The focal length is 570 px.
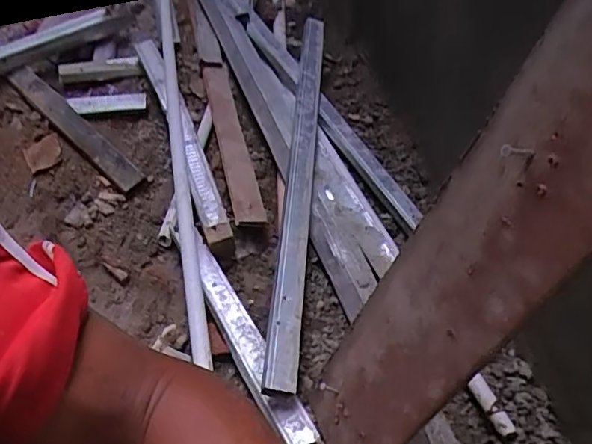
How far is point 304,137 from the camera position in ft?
2.250

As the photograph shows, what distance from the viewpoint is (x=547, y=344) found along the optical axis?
0.536 metres

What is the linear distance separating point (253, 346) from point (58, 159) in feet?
1.257

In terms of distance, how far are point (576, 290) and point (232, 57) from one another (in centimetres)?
55.7

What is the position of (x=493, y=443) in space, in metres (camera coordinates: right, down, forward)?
(0.180, 0.202, 0.518)

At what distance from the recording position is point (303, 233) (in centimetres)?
59.0

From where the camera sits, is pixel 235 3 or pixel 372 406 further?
pixel 235 3

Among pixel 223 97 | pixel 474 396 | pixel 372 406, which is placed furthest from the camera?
pixel 223 97

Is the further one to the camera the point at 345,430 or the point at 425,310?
the point at 345,430

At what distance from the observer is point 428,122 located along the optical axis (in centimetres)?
65.5

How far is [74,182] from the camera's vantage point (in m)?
0.715

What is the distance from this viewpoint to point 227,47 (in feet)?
2.782

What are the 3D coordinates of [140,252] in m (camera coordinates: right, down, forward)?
(-0.181, 0.035, 0.659)

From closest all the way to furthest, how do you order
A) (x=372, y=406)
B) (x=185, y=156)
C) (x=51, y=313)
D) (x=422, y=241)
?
(x=51, y=313) → (x=422, y=241) → (x=372, y=406) → (x=185, y=156)

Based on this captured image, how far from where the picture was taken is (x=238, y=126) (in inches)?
29.88

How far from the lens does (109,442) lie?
10.51 inches

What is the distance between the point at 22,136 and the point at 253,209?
35.8 cm

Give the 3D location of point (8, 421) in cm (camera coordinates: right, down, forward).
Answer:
(-12.3, 8.6, 24.4)

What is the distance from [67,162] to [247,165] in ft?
0.776

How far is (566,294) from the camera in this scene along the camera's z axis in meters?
0.489

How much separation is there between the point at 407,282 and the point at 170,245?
353mm

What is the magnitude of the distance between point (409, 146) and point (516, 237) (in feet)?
1.445

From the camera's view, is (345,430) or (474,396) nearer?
(345,430)
